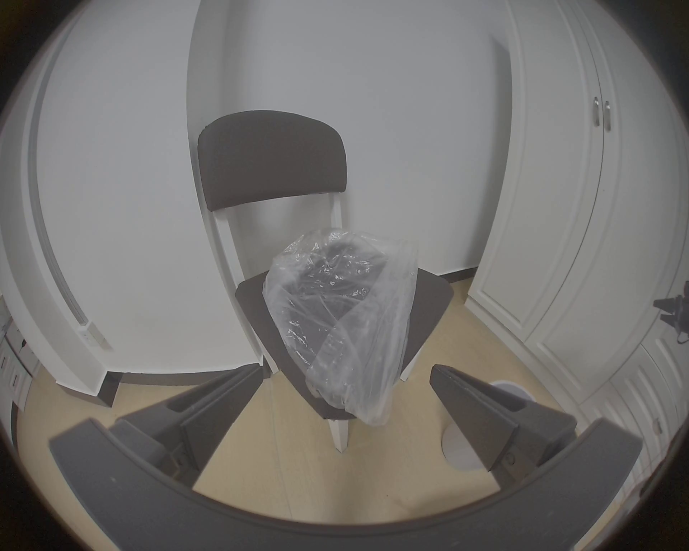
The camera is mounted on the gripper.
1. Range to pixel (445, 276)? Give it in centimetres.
108.0 centimetres.
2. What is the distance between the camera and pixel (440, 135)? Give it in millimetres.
620 millimetres.
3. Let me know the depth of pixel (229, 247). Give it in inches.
14.6 inches.
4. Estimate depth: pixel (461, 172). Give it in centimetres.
73.8 centimetres.
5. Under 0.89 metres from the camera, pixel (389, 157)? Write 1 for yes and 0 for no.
1
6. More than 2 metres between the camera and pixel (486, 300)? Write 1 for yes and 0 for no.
0
